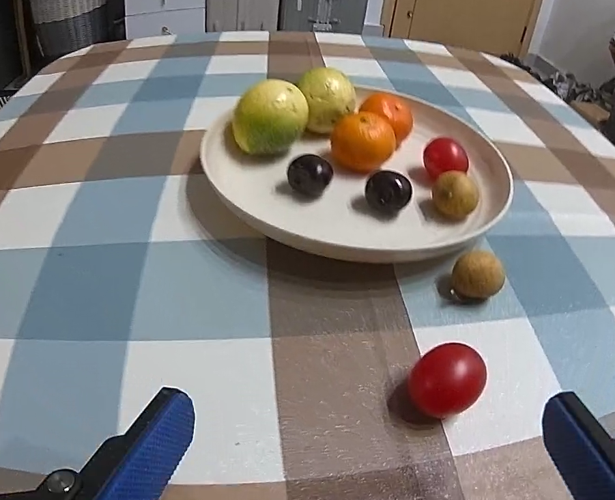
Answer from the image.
Judging by eye, the loose small red tomato at (x=446, y=380) is 17.4 cm from the camera.
The picture puts point (x=611, y=332) at a depth of 23.1 cm.
The round brown fruit at (x=478, y=272) lies at roughly 23.4 cm from the camera.
In this image, the depth of point (x=85, y=8) is roughly 166.1 cm.
Between the round brown fruit at (x=478, y=272) and the loose small red tomato at (x=446, y=380), the distance is 8.5 cm.
The range from the camera to point (x=171, y=126) is 39.0 cm.
Point (x=520, y=169) and point (x=357, y=124) are 18.5 cm apart.
